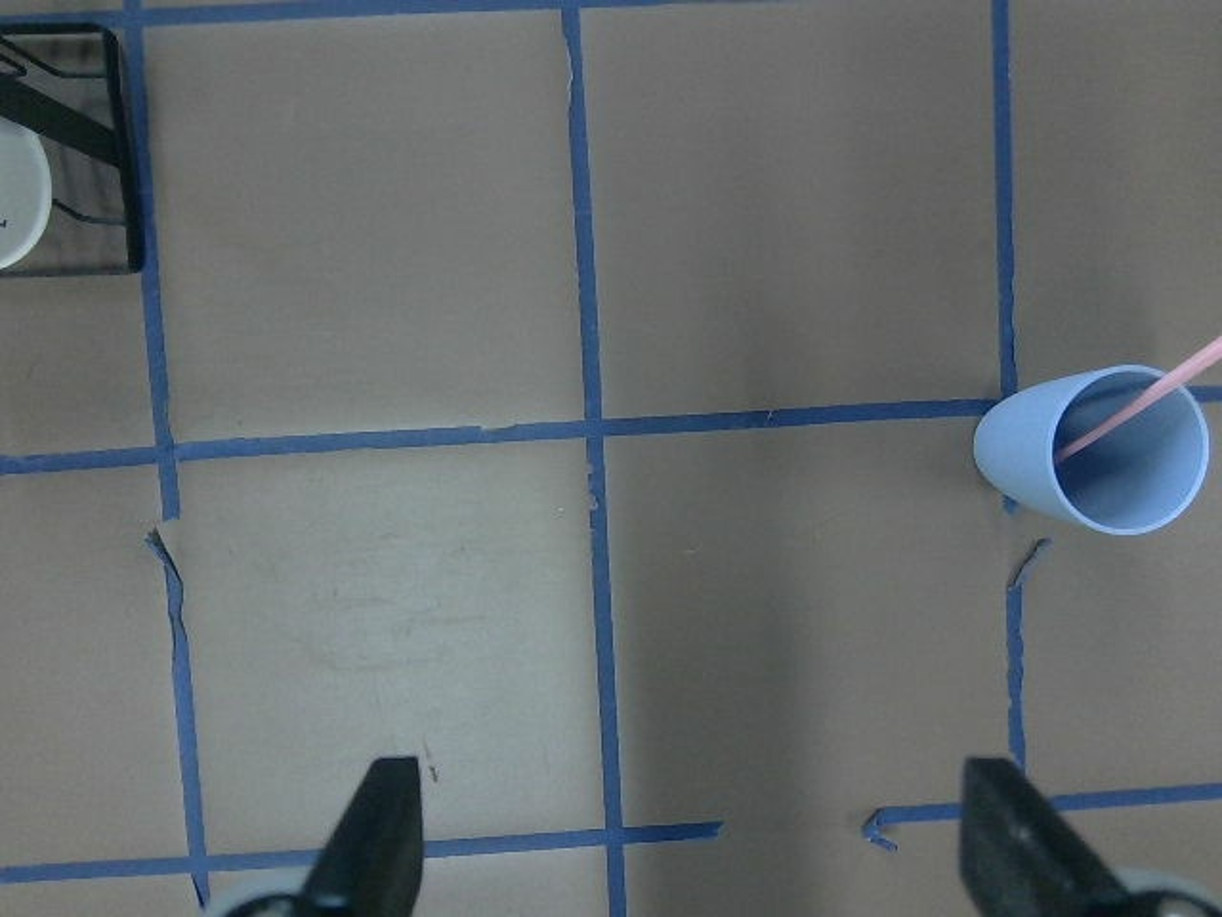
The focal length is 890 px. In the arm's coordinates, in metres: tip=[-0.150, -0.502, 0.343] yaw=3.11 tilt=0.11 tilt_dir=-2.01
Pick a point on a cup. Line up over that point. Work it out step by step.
Cup: at (1131, 482)
Where the gripper would land: (616, 556)
Offset right in the image: about 0.262 m
Offset up in the image: about 0.040 m
Image right, in the arm's axes = (cos(yaw), sin(yaw)) = (cos(3.11), sin(3.11)) = (-1.000, 0.032)
Image up, in the arm's axes = (-sin(yaw), cos(yaw)) = (-0.032, -1.000)
Move = offset right * image right + offset up * image up = 0.262 * (-1.000, 0.032) + 0.040 * (-0.032, -1.000) = (-0.263, -0.032) m
New position = tip + move = (-0.150, -0.502) + (-0.263, -0.032) = (-0.413, -0.534) m
Distance to move = sqrt((-0.263)^2 + (-0.032)^2) = 0.265 m
Lined up already (within 0.02 m)? 0.265 >= 0.02, so no
